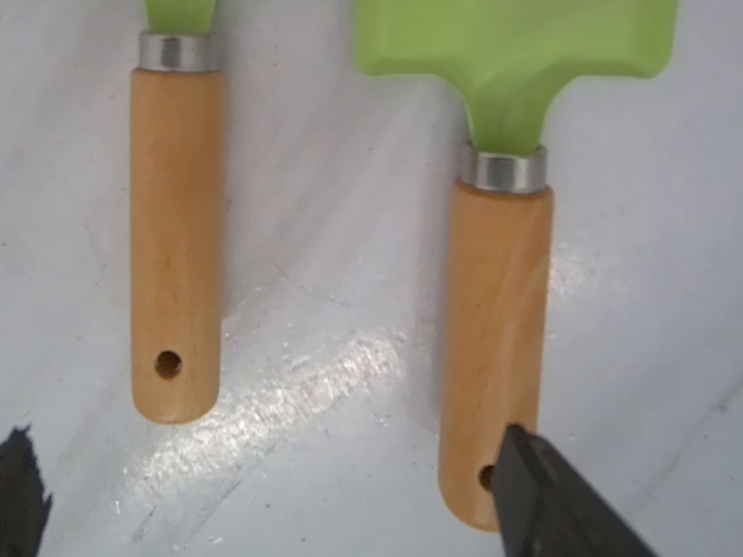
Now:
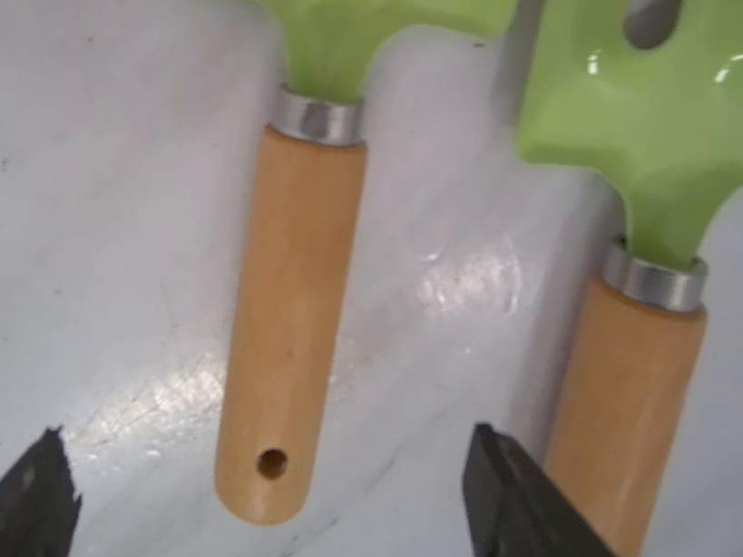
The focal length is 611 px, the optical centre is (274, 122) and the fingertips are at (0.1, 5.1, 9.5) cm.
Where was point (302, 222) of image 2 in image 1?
[161, 142]
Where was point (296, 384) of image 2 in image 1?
[176, 289]
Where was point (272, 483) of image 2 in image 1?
[170, 383]
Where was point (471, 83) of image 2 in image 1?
[320, 15]
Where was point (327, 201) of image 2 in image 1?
[180, 121]
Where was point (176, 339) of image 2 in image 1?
[106, 278]
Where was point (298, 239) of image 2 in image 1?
[160, 157]
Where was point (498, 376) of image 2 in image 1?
[397, 287]
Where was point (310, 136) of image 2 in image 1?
[167, 67]
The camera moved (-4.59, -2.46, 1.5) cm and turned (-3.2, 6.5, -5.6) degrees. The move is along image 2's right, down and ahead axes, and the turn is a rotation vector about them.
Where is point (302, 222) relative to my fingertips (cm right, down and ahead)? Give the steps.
In image 1: (161, 142)
Lens distortion: small
With the camera's turn undone = (161, 142) rotated by (3.2, -6.5, 5.6) degrees = (88, 93)
Disparity in x = 88 - 302 = -214 px
Pixels from centre = 88 - 274 = -186 px
Depth = (focal length * move right - pixels from centre * move ahead) / disparity = (611 * (-4.59) - (-186) * 1.5) / (-214) = (-2804.49 - (-279)) / (-214) = -2525.49 / (-214) = 11.8 cm
Right of the camera = (x - centre x) * depth / focal length = (302 - 274) * 11.8 / 611 = 0.5 cm
Down from the camera = (y - centre y) * depth / focal length = (222 - 122) * 11.8 / 611 = 1.9 cm
From the fingertips = (right, down, depth) - fingertips = (0.5, 1.9, 11.8) - (0.1, 5.1, 9.5) = (0.4, -3.2, 2.3) cm
Between the fingers? no
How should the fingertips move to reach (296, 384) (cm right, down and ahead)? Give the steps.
In image 1: (176, 289)
Lens distortion: small
With the camera's turn undone = (176, 289) rotated by (3.2, -6.5, 5.6) degrees = (91, 243)
Disparity in x = 91 - 296 = -205 px
Pixels from centre = 91 - 274 = -183 px
Depth = (focal length * move right - pixels from centre * move ahead) / disparity = (611 * (-4.59) - (-183) * 1.5) / (-205) = (-2804.49 - (-274.5)) / (-205) = -2529.99 / (-205) = 12.3 cm
Right of the camera ≈ 0.4 cm
Down from the camera ≈ 4.9 cm
From the fingertips = (right, down, depth) - fingertips = (0.4, 4.9, 12.3) - (0.1, 5.1, 9.5) = (0.3, -0.2, 2.8) cm
Between the fingers? no
